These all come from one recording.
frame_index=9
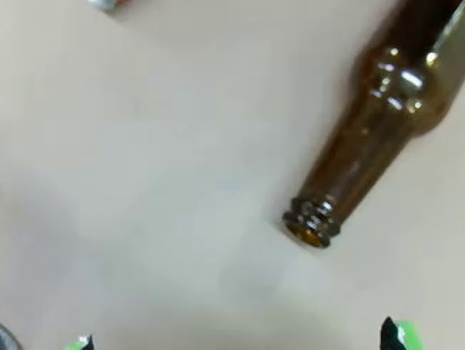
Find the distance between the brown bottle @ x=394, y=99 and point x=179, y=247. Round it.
0.12 m.
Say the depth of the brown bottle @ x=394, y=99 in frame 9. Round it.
0.24 m.
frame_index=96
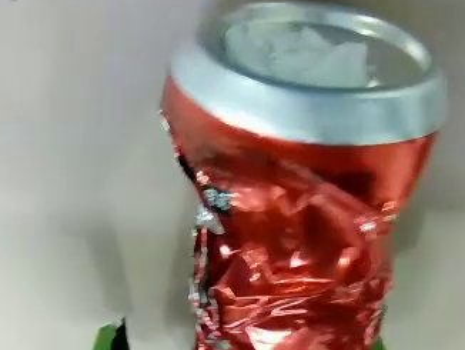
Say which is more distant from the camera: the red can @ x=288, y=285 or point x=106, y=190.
Point x=106, y=190.
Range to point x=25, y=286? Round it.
0.13 m.
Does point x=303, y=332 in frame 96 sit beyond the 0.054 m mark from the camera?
Yes.
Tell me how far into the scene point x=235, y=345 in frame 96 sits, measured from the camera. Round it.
0.10 m.
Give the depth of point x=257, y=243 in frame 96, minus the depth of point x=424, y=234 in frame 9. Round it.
-0.17 m.
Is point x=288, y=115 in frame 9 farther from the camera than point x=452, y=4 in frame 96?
Yes.
